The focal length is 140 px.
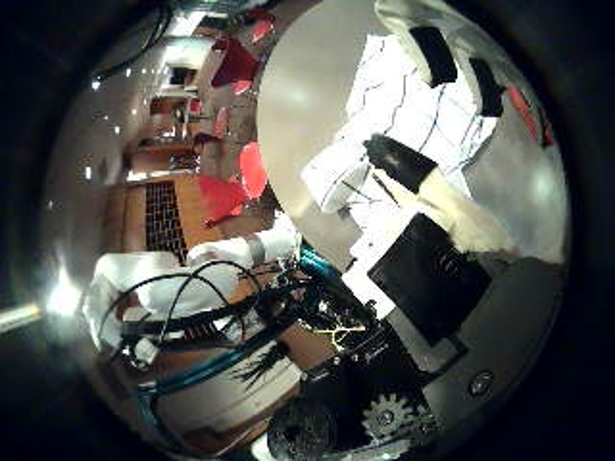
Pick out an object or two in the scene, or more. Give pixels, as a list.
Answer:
- cloth (414, 106)

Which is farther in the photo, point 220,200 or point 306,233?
point 220,200

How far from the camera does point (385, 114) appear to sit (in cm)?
16.6

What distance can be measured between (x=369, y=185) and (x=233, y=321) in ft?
1.17

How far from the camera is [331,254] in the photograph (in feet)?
1.03

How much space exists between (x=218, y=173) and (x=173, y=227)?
1.55 metres

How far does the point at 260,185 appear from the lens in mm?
1013

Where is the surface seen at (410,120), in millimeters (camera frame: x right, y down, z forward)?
(143, -147, 144)

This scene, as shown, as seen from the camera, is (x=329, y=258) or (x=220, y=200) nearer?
(x=329, y=258)

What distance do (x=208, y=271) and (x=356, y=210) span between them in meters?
0.30

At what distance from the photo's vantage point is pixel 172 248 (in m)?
2.29

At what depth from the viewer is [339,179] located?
0.645 ft

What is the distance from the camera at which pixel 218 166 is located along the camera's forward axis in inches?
103.73

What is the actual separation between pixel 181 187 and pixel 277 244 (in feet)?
13.89

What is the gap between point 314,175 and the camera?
0.23 meters

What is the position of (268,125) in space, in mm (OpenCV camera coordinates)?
(-114, -303, 380)

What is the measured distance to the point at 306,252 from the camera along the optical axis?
473 mm
